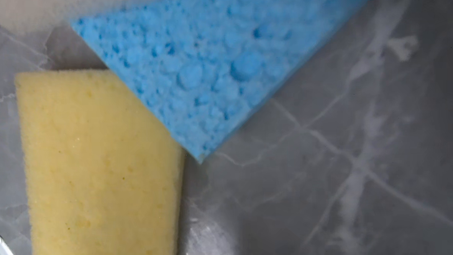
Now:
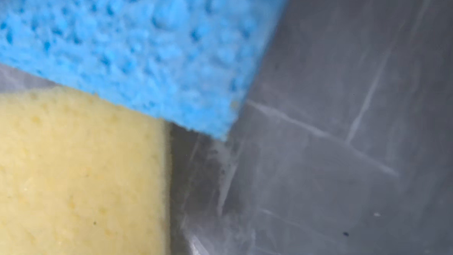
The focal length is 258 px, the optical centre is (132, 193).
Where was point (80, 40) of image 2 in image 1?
moved
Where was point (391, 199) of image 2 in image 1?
out of view
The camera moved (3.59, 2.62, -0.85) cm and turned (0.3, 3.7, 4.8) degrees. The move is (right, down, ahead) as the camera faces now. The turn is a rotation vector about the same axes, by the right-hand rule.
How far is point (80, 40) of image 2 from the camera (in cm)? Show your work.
Same point in image 1: it moved, so can't triangulate
Estimated depth ≈ 6.2 cm
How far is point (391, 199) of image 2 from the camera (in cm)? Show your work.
Same point in image 1: out of view, so can't triangulate
Estimated depth ≈ 9.7 cm
